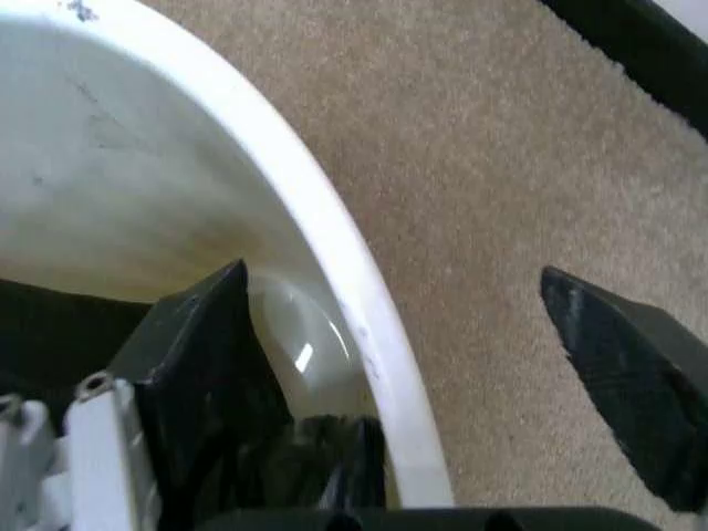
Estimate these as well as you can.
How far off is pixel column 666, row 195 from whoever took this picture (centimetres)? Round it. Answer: 33 centimetres.
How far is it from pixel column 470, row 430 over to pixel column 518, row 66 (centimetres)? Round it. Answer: 27 centimetres.
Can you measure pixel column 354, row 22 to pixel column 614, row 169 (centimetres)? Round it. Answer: 28 centimetres.
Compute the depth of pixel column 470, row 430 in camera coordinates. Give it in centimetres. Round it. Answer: 33 centimetres.
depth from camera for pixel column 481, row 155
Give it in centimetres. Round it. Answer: 35 centimetres.
